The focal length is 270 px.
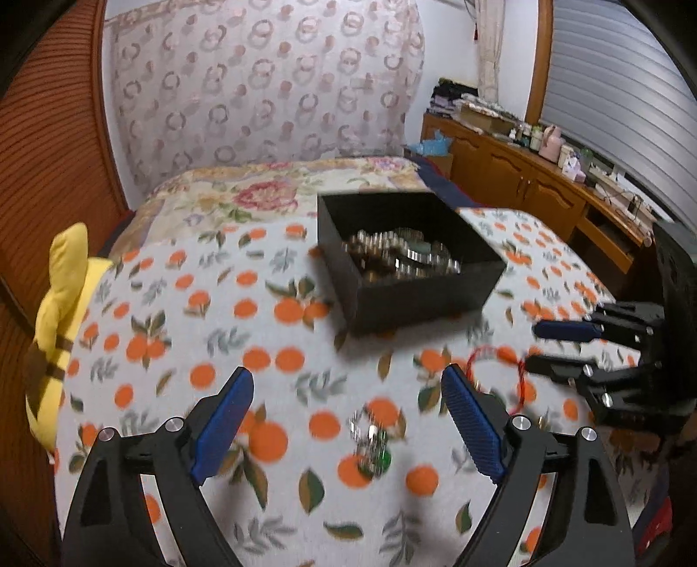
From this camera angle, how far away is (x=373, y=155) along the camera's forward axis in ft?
6.488

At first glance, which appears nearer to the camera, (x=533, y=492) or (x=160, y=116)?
(x=533, y=492)

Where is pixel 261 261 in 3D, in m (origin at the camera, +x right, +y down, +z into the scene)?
(-0.085, -0.035, 0.253)

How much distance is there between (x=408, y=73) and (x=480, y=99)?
59.9 centimetres

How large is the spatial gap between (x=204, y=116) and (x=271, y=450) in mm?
2045

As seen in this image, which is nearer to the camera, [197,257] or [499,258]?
[499,258]

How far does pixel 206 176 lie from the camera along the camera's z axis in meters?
1.039

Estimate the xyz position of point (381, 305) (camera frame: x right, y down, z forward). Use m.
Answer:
(0.022, 0.006, 0.175)

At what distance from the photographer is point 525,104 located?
1241mm

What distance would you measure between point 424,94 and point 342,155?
2.960 feet

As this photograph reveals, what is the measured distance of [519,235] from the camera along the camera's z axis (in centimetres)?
33.9

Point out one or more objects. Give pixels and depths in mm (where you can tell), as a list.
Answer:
- floral quilt (261, 196): 969 mm
- green stone (370, 444): 144 mm
- black box (414, 300): 182 mm
- yellow plush toy (65, 305)

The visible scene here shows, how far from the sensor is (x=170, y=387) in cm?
15.4

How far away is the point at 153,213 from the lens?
0.776 meters

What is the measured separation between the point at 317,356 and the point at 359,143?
6.920 feet

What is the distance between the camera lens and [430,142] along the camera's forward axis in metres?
1.597

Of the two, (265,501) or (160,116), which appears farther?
(160,116)

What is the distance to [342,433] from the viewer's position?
0.488 ft
